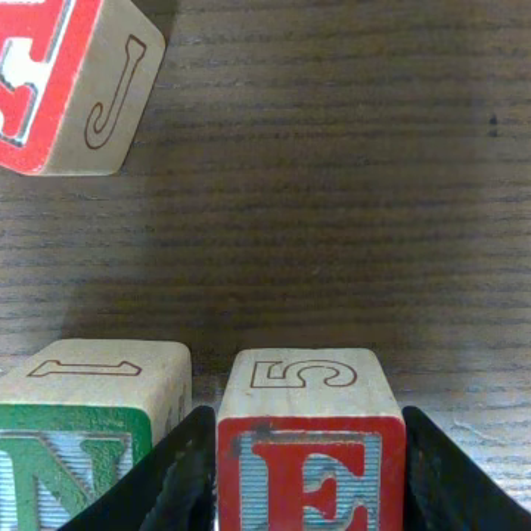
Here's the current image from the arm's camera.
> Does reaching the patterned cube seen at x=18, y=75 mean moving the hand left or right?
Left
